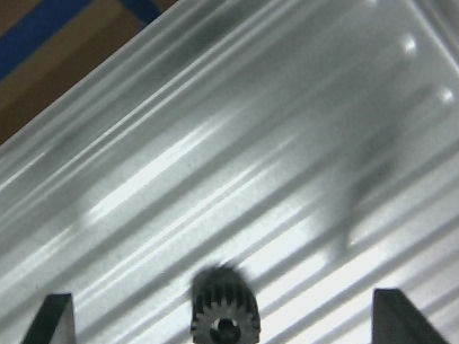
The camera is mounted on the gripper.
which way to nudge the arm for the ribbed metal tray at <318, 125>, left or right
Right.

